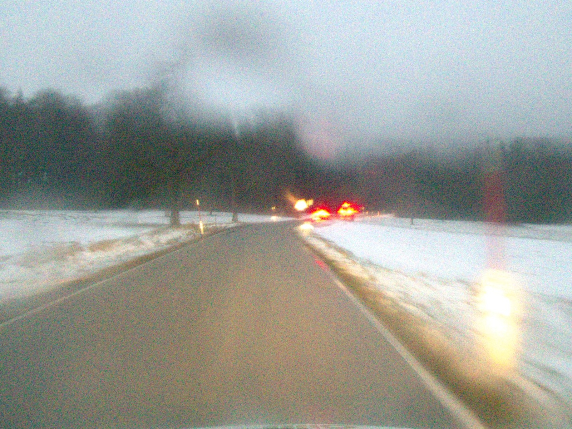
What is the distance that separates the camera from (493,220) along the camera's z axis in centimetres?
618

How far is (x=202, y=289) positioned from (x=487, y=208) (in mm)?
6032

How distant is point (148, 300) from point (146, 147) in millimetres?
38187

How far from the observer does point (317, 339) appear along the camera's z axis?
275 inches

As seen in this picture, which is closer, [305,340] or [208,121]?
[305,340]

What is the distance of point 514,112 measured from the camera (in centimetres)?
613

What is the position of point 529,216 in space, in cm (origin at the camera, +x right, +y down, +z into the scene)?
(257, 2, 611)

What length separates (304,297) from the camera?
10.5 meters

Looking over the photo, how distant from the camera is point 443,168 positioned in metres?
6.28

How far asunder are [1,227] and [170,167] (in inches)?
512

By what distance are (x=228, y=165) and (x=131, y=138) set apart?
34100 mm

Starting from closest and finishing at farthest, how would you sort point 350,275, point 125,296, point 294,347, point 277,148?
point 294,347, point 125,296, point 350,275, point 277,148

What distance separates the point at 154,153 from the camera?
157 feet

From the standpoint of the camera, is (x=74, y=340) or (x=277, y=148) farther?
(x=277, y=148)

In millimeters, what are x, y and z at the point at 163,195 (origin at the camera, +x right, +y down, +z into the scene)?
(-9437, -1378, 44381)

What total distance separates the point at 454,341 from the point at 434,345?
25 cm

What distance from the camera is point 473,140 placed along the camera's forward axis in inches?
245

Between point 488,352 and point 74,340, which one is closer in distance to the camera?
point 488,352

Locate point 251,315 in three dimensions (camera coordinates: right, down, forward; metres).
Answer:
(-0.50, 1.41, 8.47)

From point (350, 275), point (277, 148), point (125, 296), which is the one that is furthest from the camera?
point (277, 148)

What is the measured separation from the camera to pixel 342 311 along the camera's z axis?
8955 millimetres

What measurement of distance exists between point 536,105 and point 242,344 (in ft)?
13.3

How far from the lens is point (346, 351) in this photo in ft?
21.0
